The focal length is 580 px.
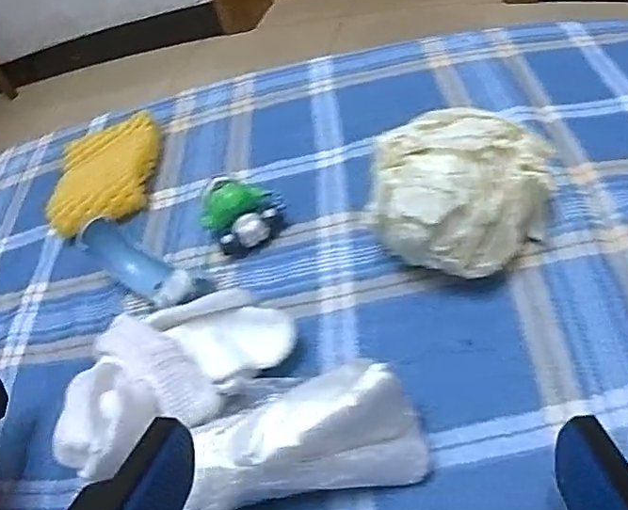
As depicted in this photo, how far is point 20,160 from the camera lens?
0.367 metres

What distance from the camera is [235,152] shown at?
29.2 cm

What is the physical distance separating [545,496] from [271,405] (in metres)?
0.079

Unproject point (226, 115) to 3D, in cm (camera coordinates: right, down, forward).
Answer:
(-5.1, -7.9, 32.1)

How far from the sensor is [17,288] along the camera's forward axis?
26.8 cm

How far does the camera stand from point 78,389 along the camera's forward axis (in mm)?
154

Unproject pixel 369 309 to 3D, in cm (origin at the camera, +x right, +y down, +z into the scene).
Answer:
(1.9, 1.9, 20.1)

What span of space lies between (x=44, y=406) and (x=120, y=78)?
180.5 centimetres

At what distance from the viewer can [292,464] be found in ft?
0.469

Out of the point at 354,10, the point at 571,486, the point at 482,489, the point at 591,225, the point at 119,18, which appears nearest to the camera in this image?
the point at 571,486

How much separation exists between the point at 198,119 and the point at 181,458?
0.254 metres

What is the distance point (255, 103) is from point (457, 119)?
15.9 centimetres

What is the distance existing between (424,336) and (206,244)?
0.108m

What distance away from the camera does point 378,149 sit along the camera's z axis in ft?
0.632

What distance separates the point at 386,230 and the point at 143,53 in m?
1.944

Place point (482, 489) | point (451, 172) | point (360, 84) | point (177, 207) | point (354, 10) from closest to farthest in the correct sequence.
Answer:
point (482, 489) < point (451, 172) < point (177, 207) < point (360, 84) < point (354, 10)

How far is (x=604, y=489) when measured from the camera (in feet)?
0.272

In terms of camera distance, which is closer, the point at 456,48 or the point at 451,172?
the point at 451,172

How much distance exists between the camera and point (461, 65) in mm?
295

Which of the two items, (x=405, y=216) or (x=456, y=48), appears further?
(x=456, y=48)

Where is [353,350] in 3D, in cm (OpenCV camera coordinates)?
(1.3, 3.2, 19.1)

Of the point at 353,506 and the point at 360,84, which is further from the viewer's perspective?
the point at 360,84

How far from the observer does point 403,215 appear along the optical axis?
179mm
